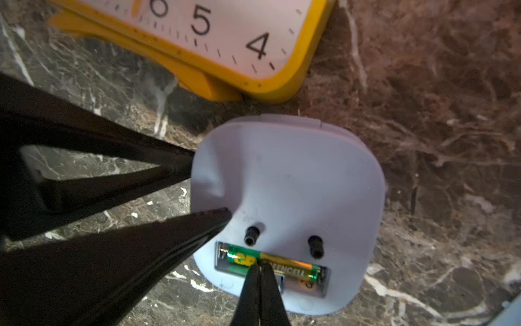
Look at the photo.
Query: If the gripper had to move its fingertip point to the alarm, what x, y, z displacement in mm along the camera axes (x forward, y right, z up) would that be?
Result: (-16, 16, 44)
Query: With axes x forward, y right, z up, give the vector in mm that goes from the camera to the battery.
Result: (92, 17, -47)
